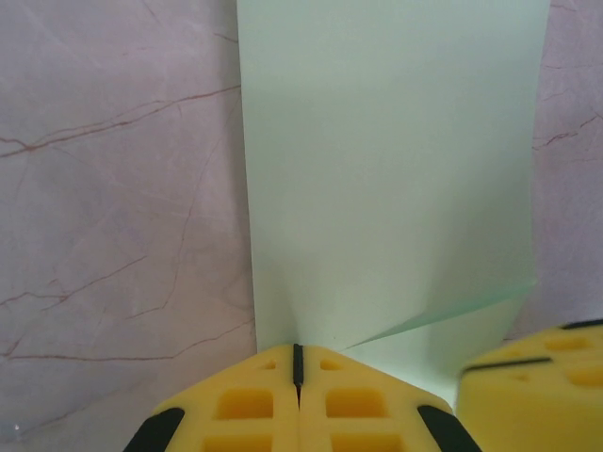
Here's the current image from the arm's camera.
To be in line with the thin pale mint-green paper sheet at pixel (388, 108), the fingertips should slide 0.023 metres to the right.
For the jaws to point directly at the thin pale mint-green paper sheet, the camera frame direction is up.
The gripper's remaining advance to be level with the thin pale mint-green paper sheet is 0.030 metres.
